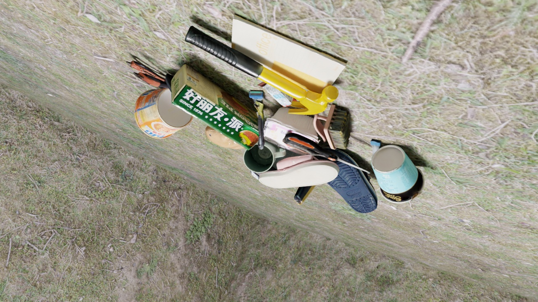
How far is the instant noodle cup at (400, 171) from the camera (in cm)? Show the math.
Edge pixels: (378, 140), (400, 203)
Physical size ≈ 16.0 cm
Size in the image = √((400 − 378)² + (203 − 140)²) = 67 px
Focal length ≈ 390 px
Depth = focal length × physical size / size in the image = 390 × 16.0 / 67 = 93.1 cm
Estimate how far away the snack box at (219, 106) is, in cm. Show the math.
Edge pixels: (171, 79), (257, 139)
Physical size ≈ 25.7 cm
Size in the image = √((257 − 171)² + (139 − 79)²) = 105 px
Depth = focal length × physical size / size in the image = 390 × 25.7 / 105 = 95.5 cm
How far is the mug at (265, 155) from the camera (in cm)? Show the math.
Edge pixels: (248, 169), (275, 145)
Physical size ≈ 10.0 cm
Size in the image = √((275 − 248)² + (169 − 145)²) = 36 px
Depth = focal length × physical size / size in the image = 390 × 10.0 / 36 = 108.3 cm
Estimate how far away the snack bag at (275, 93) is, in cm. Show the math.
Edge pixels: (258, 85), (291, 103)
Physical size ≈ 8.3 cm
Size in the image = √((291 − 258)² + (103 − 85)²) = 38 px
Depth = focal length × physical size / size in the image = 390 × 8.3 / 38 = 85.2 cm
